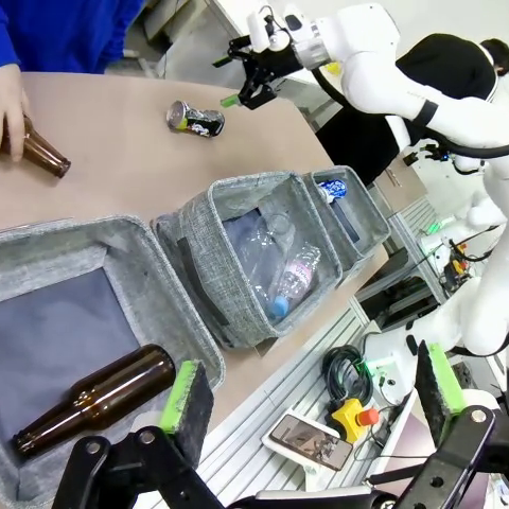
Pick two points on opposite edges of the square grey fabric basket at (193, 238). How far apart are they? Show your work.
Physical size: about 22.5 cm
Opposite edges: (214, 182), (295, 325)
Size in the image = sqrt((295 - 214)^2 + (325 - 182)^2) = 164 px
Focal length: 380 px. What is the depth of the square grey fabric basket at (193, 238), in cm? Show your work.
Depth = focal length * physical size / size in the image = 380 * 22.5 / 164 = 52.1 cm
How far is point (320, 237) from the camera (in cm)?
71.5
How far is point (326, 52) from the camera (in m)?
0.59
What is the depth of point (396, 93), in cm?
53.6
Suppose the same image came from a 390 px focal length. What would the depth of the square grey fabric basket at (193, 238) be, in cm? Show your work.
Depth = focal length * physical size / size in the image = 390 * 22.5 / 164 = 53.5 cm
